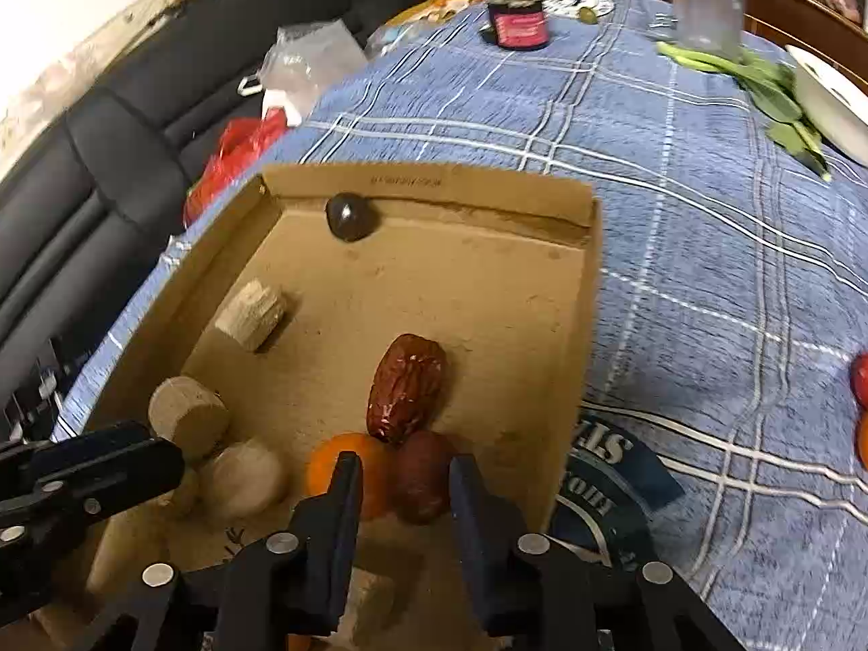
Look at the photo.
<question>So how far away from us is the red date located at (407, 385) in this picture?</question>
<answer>6.0 inches</answer>
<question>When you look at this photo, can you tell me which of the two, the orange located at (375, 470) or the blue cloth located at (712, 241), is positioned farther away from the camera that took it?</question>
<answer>The blue cloth</answer>
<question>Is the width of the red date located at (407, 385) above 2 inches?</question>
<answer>No</answer>
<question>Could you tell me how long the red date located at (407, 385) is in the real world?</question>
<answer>1.7 inches</answer>
